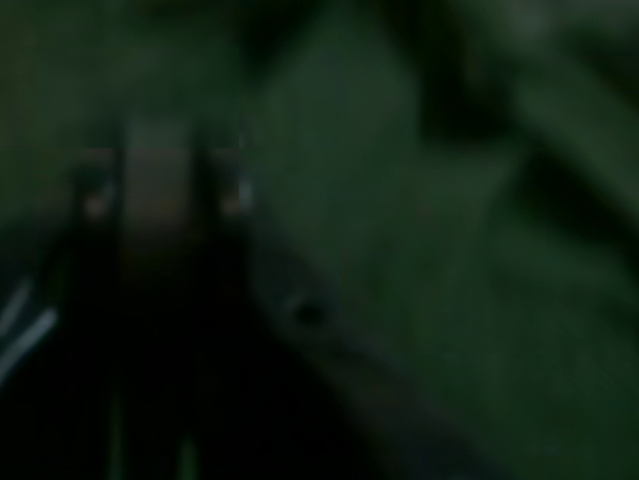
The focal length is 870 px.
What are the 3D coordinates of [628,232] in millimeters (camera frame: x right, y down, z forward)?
(77, -2, 243)

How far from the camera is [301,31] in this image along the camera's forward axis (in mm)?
226

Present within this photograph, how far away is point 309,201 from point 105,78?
5.8 cm

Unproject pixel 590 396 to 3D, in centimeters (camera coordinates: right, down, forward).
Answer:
(6.3, 3.7, 22.4)

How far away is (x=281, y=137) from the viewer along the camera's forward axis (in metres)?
0.206

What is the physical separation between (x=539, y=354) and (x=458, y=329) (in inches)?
0.84

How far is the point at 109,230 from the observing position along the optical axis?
0.325 feet

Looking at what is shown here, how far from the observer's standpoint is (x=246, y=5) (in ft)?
0.734

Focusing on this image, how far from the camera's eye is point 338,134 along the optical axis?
0.709 ft

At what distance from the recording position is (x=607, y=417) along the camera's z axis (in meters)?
0.224

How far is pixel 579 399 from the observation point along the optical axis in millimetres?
222

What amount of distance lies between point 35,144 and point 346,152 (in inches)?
2.95

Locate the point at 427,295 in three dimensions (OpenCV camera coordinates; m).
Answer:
(0.024, 0.013, 0.216)

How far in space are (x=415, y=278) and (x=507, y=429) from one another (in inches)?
1.57

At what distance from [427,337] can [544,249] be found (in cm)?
4.3

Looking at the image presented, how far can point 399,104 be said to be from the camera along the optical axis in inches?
9.08

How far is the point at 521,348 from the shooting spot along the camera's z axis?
0.222m
